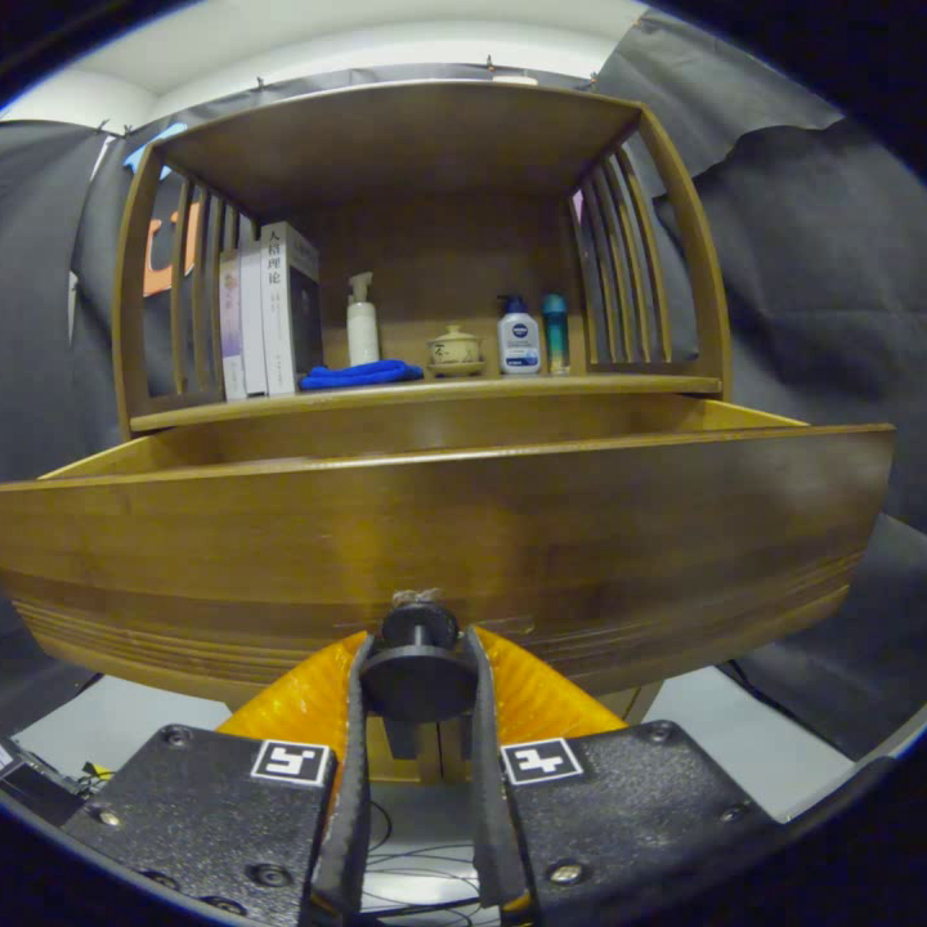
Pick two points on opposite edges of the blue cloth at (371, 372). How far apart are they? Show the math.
Real size ≈ 14.8 cm
Opposite edges: (302, 379), (417, 368)
Size in the image = √((417 - 302)² + (379 - 368)²) = 116 px
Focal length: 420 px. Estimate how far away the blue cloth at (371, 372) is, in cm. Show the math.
Distance from the camera = focal length × real size / size in the image = 420 × 14.8 / 116 = 53.6 cm
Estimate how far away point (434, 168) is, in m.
0.435
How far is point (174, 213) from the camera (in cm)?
77.1
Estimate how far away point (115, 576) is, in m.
0.139
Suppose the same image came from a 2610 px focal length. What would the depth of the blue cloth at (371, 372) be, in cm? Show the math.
Distance from the camera = focal length × real size / size in the image = 2610 × 14.8 / 116 = 333.0 cm
